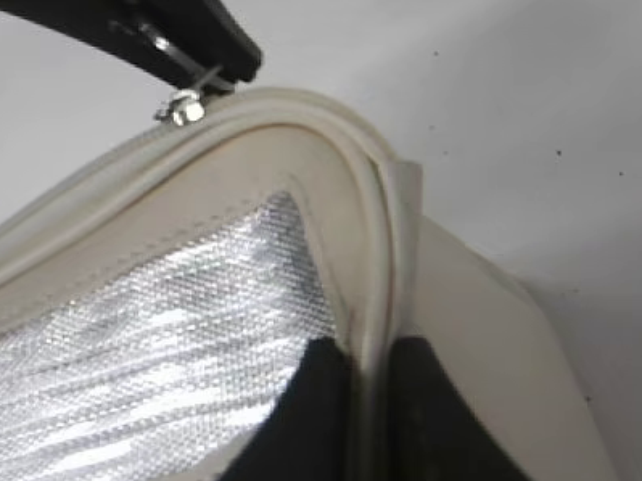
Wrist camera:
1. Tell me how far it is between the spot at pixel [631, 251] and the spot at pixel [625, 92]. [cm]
Just about 5.4 cm.
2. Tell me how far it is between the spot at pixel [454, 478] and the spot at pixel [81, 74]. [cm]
Just about 35.6 cm.
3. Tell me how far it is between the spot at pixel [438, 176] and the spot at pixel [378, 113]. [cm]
Just about 3.8 cm.
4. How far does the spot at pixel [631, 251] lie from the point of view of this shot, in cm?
Maybe 23.6 cm.
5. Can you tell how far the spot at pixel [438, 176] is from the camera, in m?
Around 0.277 m.
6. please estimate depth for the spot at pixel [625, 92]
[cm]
The spot at pixel [625, 92] sits about 25.0 cm away.
